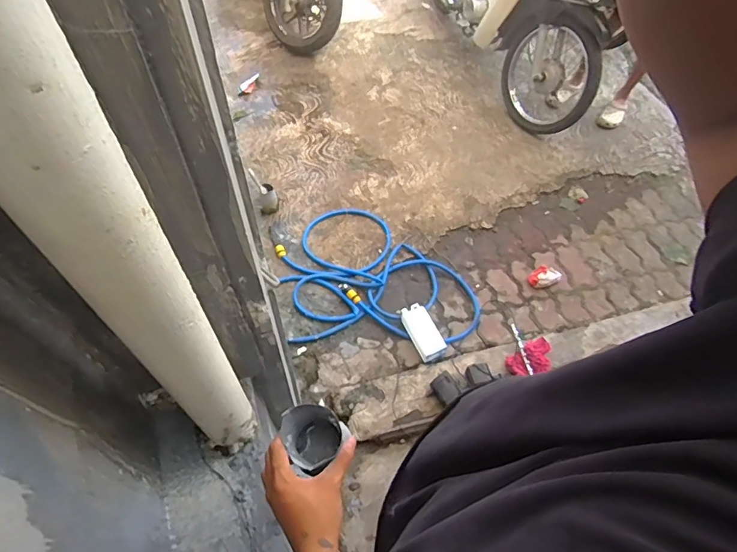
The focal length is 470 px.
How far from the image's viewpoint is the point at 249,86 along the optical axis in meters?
2.512

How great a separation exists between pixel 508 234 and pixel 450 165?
0.439 meters

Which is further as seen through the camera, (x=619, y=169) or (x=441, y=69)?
(x=441, y=69)

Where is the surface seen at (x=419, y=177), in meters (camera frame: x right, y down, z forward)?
(0.240, -0.465, 2.212)

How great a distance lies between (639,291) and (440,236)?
845mm

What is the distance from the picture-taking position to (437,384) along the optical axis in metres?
1.582

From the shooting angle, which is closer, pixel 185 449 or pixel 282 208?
pixel 185 449

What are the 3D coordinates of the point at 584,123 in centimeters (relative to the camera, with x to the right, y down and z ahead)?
(110.9, -78.2, 240.2)

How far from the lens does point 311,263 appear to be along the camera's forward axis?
6.269 feet

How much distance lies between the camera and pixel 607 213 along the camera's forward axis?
2.146 metres

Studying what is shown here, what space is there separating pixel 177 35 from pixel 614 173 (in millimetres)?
2425

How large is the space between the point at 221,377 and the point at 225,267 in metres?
0.138

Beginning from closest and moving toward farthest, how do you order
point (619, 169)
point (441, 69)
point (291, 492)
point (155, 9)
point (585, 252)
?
1. point (155, 9)
2. point (291, 492)
3. point (585, 252)
4. point (619, 169)
5. point (441, 69)

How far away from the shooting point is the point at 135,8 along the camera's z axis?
0.974ft

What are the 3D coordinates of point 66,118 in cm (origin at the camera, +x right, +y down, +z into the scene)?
(-15.6, -8.1, 24.1)

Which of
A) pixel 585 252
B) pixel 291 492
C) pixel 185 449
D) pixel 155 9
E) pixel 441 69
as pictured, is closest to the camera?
pixel 155 9

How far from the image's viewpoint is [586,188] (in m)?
2.246

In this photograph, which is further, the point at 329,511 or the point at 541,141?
the point at 541,141

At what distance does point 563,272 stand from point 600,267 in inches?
6.28

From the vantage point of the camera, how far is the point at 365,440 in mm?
1545

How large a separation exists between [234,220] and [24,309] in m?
0.205

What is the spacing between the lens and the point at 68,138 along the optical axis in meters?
0.247

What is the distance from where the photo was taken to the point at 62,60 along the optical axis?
0.231 metres
